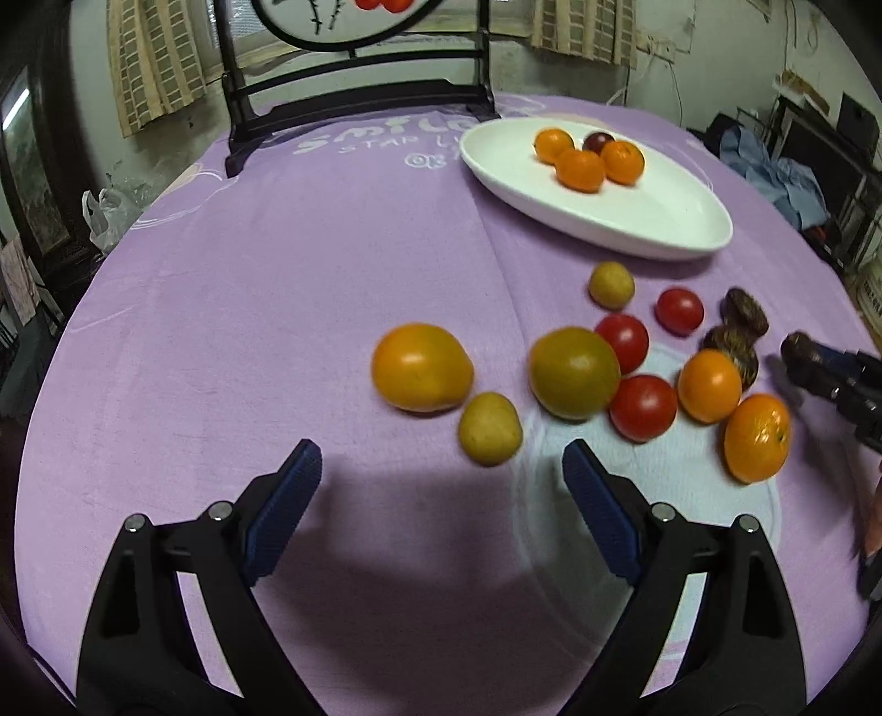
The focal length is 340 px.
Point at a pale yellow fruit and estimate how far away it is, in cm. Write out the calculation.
Pixel: (491, 433)
Opposite edges: (466, 406), (514, 454)
Size in pixels = √((514 - 466)² + (454 - 406)²) = 68 px
Real size ≈ 2.6 cm
Depth = focal length · real size / size in pixels = 340 · 2.6 / 68 = 13.0 cm
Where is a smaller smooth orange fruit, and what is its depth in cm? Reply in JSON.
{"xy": [549, 142], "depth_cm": 26.4}
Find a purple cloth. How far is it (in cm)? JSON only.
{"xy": [221, 339], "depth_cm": 16.7}
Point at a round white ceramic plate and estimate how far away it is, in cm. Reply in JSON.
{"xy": [668, 217], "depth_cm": 24.1}
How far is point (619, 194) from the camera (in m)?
0.257
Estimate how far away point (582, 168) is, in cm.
23.2
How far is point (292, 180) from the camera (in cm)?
27.9
